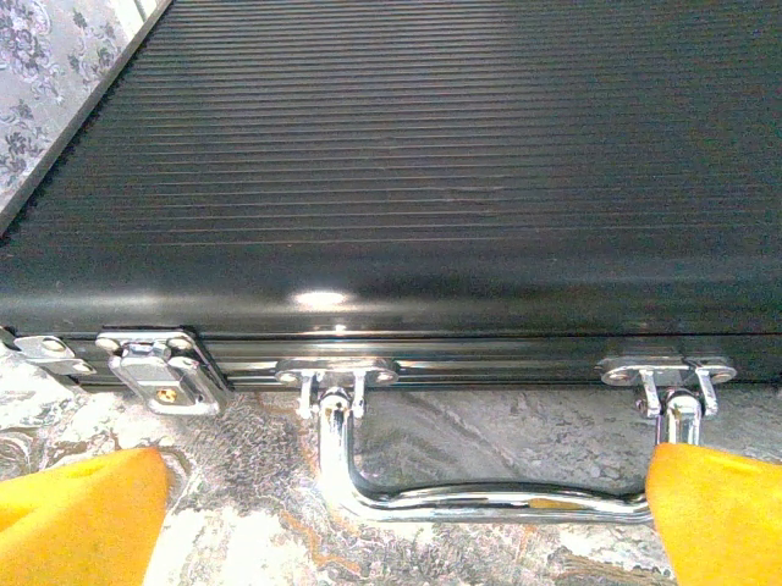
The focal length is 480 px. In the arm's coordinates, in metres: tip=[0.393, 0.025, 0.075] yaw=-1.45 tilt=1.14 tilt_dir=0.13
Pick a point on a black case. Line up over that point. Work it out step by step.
Black case: pixel (391, 159)
Spot straight below the gripper: (410, 545)
Offset right in the image ~ -0.002 m
Offset up in the image ~ 0.088 m
Image right, in the arm's axes = (cos(yaw), sin(yaw)) = (cos(-1.45), sin(-1.45)) = (0.121, -0.993)
Image up, in the arm's axes = (-sin(yaw), cos(yaw)) = (0.993, 0.121)
Move = offset right * image right + offset up * image up = -0.002 * (0.121, -0.993) + 0.088 * (0.993, 0.121) = (0.087, 0.013) m
Target = tip + move = (0.393, 0.025) + (0.087, 0.013) = (0.480, 0.038) m
Distance to move = sqrt(0.087**2 + 0.013**2) = 0.088 m
Lined up to begin with (within 0.02 m)? 0.088 >= 0.02, so no
